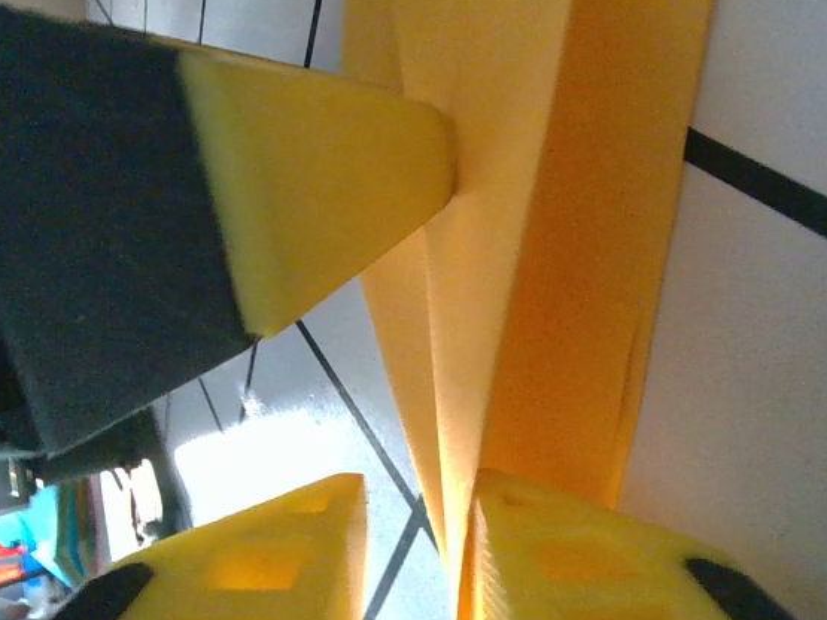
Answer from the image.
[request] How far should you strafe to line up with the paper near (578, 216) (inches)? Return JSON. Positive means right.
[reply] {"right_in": 1.0}
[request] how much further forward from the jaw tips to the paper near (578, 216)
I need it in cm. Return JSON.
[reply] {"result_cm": 1.7}
